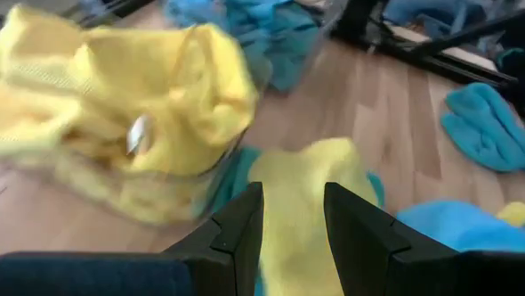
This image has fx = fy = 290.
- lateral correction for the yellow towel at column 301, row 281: right
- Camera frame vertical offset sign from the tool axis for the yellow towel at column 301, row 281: down
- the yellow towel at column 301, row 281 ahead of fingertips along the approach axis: 7.1 cm
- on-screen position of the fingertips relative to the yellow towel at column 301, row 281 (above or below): above
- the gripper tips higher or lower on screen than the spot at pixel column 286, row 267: higher
